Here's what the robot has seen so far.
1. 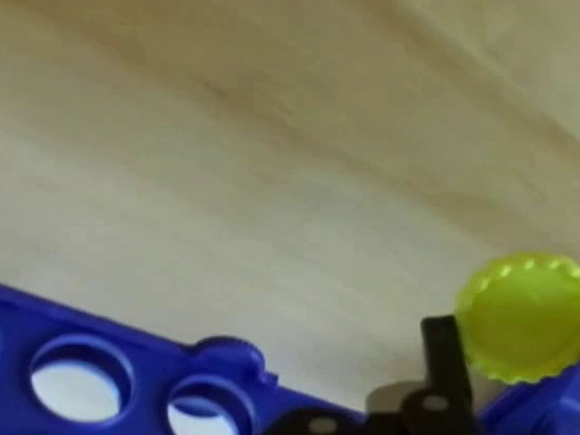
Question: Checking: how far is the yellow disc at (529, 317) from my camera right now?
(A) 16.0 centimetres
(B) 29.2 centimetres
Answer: (A)

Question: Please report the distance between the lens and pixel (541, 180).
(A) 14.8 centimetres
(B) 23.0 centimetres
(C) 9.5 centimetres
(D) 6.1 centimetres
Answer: (B)

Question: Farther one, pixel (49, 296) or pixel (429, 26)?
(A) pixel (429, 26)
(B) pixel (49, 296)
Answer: (B)

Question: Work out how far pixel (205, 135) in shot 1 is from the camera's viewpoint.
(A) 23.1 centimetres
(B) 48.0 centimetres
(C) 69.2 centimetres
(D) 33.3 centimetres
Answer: (A)

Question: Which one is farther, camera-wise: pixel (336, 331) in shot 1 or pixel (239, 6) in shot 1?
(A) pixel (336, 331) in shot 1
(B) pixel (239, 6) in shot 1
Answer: (A)

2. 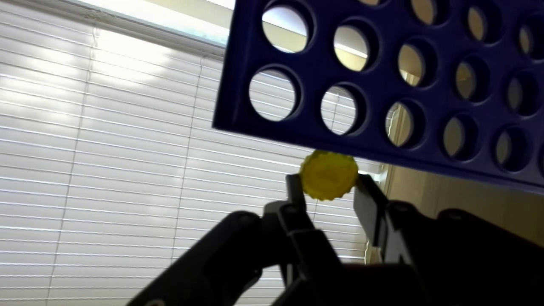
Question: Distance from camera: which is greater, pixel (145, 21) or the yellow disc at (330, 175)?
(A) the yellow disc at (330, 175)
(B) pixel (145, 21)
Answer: (B)

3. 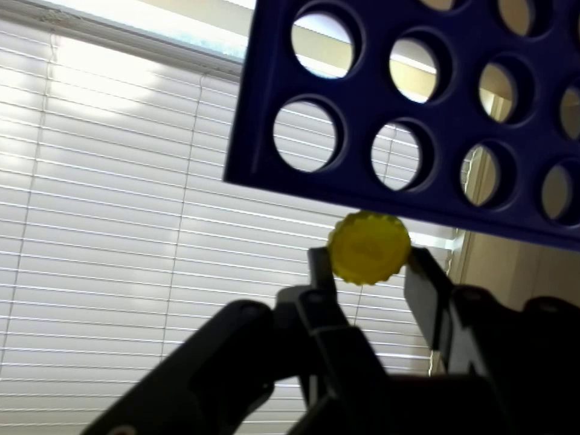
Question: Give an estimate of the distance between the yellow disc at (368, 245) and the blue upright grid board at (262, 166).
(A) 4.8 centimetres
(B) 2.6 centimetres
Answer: (A)

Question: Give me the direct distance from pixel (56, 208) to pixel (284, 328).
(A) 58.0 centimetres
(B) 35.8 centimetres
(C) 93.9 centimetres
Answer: (A)

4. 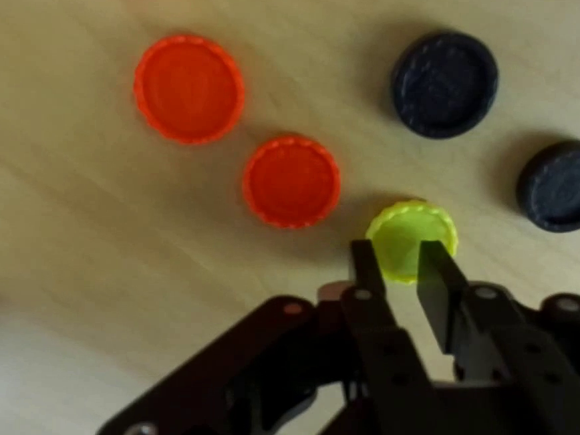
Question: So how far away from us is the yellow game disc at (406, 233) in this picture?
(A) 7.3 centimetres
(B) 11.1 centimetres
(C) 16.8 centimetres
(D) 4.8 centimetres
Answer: (C)

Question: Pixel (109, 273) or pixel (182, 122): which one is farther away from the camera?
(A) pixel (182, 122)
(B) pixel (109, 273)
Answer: (B)

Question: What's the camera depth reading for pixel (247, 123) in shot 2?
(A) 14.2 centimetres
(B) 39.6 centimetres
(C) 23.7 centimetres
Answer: (A)

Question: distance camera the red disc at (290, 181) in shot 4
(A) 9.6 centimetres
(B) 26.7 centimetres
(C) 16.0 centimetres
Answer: (C)

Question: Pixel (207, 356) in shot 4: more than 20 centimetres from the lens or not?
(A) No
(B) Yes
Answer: (A)

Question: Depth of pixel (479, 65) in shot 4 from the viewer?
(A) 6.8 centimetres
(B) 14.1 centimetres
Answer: (B)

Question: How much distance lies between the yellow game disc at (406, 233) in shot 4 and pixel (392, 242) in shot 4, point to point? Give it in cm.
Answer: 0.6 centimetres

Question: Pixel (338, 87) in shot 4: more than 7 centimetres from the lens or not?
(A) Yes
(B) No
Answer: (A)

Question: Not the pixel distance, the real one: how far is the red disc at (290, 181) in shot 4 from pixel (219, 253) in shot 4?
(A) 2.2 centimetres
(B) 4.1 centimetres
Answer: (B)

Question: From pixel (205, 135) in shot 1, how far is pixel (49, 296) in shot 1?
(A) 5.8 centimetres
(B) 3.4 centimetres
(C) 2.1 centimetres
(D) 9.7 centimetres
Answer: (D)

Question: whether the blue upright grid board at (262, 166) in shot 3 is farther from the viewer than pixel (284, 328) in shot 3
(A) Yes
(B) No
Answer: (A)

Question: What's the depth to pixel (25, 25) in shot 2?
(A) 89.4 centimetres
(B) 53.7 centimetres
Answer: (B)

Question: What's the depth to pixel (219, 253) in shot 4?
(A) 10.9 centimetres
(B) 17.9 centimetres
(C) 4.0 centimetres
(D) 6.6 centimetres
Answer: (B)

